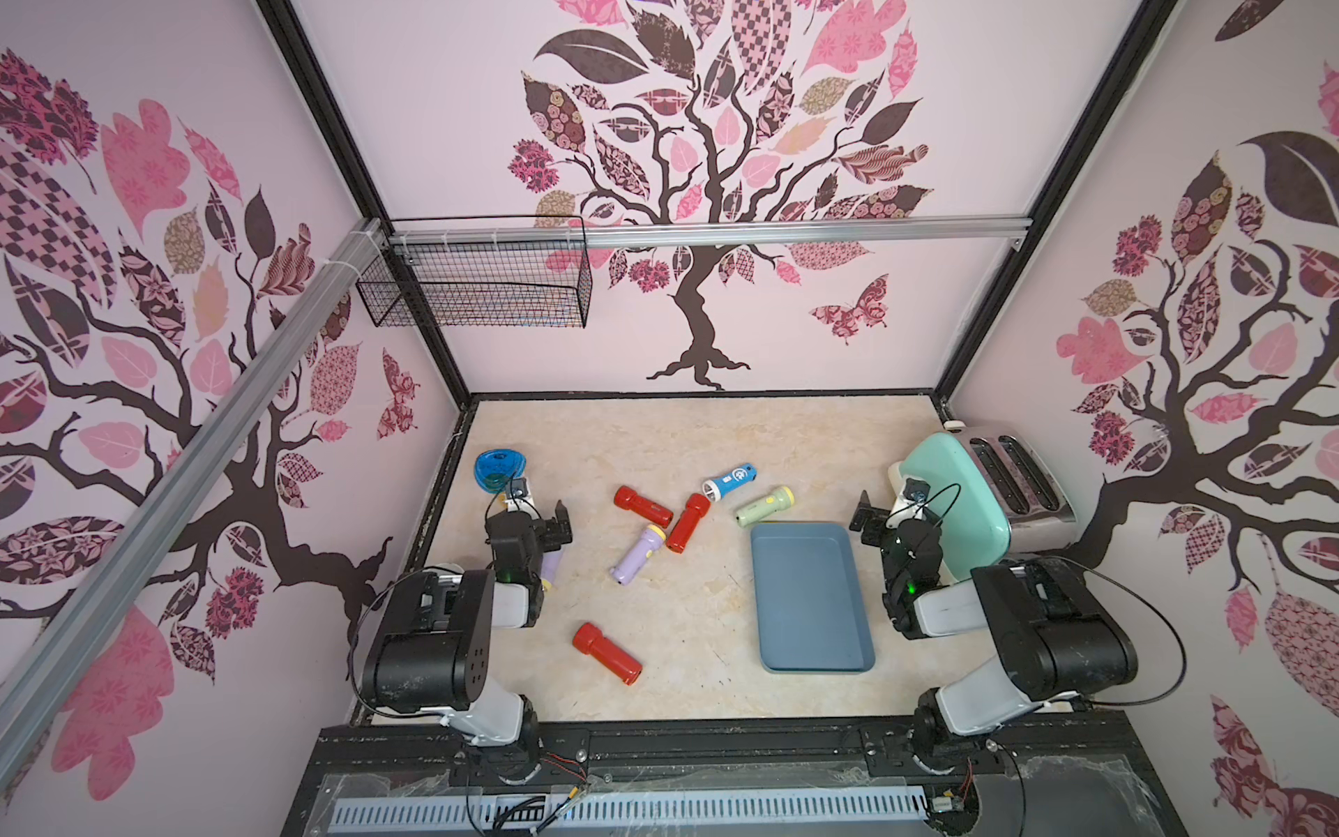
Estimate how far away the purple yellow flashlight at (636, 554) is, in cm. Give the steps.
Edge pixels: (612, 581), (660, 528)
Real size ≈ 12.9 cm
Apparent size = √((660 - 612)² + (581 - 528)²) = 72 px
Focal length ≈ 510 px
Distance from the camera = focal length · real size / apparent size = 510 · 12.9 / 72 = 91.4 cm
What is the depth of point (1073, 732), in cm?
78.2
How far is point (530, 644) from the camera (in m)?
0.855
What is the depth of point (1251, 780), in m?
0.616
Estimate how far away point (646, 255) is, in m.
1.010
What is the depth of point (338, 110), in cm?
78.5
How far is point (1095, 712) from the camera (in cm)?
81.7
